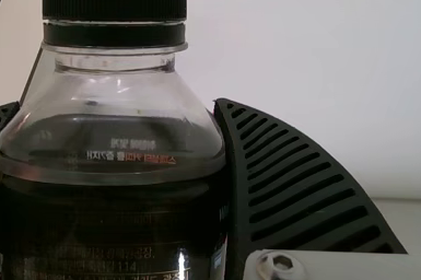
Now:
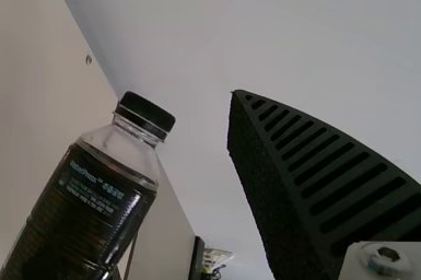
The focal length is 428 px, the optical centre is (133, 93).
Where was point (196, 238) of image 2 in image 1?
hidden
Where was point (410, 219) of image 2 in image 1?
on the gripper
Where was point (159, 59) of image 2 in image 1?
out of view
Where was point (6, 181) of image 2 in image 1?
out of view
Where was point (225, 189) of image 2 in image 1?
hidden
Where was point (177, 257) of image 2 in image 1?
hidden
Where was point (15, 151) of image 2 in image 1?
out of view
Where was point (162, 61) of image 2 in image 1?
out of view
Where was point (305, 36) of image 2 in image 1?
out of view
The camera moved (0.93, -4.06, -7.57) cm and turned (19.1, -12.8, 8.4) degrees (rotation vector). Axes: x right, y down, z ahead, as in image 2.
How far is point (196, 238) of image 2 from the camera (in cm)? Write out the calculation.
In image 1: hidden, so can't triangulate
Depth ≈ 149.2 cm
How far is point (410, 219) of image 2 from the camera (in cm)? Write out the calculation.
In image 1: it moves with the camera, so can't triangulate
Depth ≈ 8.0 cm
